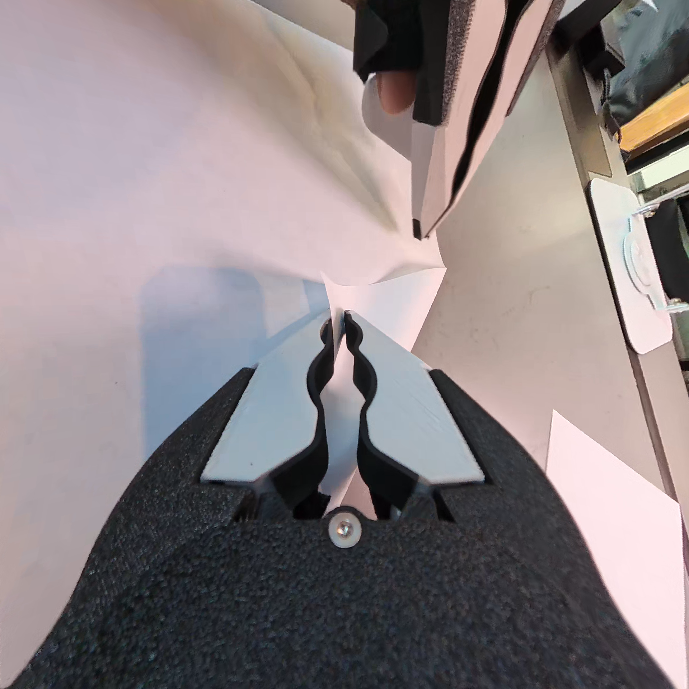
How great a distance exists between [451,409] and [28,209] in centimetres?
15.7

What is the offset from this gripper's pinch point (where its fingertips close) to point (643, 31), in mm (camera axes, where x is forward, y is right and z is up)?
(313, 482, 489)

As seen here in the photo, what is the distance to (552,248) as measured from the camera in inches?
11.38

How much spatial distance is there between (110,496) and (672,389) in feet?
1.992

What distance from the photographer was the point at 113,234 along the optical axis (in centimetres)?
11.3

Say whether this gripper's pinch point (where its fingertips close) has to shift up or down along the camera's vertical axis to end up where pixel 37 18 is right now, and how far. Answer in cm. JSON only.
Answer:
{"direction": "up", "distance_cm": 11.1}

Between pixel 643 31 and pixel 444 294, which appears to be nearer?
pixel 444 294

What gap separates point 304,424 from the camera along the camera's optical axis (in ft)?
0.253

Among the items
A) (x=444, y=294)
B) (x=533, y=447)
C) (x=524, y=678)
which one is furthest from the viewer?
(x=533, y=447)

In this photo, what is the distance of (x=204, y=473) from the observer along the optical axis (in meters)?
0.065

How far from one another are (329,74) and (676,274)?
2048 millimetres

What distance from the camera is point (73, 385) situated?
0.101 m

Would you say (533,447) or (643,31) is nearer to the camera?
(533,447)

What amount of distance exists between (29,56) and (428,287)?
0.207 meters

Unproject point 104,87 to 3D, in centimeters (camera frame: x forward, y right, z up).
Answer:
(11.9, -9.9, 10.6)

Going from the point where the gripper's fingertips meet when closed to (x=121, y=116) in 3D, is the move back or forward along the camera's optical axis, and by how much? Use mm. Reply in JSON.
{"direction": "back", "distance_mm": 32}

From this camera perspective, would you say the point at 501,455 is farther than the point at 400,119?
No

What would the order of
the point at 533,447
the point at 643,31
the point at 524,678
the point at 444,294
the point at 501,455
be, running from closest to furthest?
1. the point at 524,678
2. the point at 501,455
3. the point at 444,294
4. the point at 533,447
5. the point at 643,31

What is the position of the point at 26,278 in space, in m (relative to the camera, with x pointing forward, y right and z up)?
(0.099, -0.109, 0.023)

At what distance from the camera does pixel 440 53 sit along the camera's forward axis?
0.100 meters

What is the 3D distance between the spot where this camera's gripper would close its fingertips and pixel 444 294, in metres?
0.087

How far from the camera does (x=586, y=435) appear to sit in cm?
26.7

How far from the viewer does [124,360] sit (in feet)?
0.357

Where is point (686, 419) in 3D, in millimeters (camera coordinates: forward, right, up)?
(404, 477, -105)

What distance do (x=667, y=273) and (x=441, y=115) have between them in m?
2.002

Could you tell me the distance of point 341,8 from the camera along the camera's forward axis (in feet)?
0.634

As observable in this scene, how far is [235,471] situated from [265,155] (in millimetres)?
154
